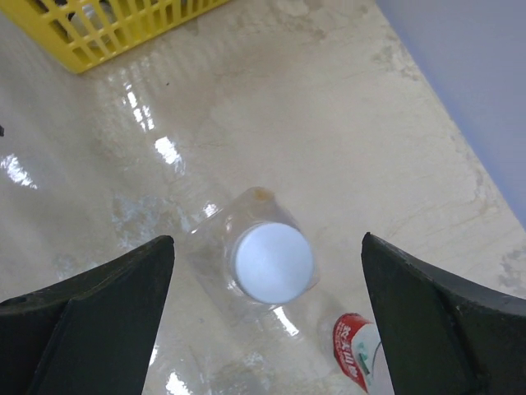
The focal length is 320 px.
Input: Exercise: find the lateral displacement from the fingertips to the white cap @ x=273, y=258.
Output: Right by 3 millimeters
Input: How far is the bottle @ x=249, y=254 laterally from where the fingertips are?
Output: Left by 8 millimeters
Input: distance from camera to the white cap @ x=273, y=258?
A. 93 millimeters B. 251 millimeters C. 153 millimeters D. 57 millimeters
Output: C
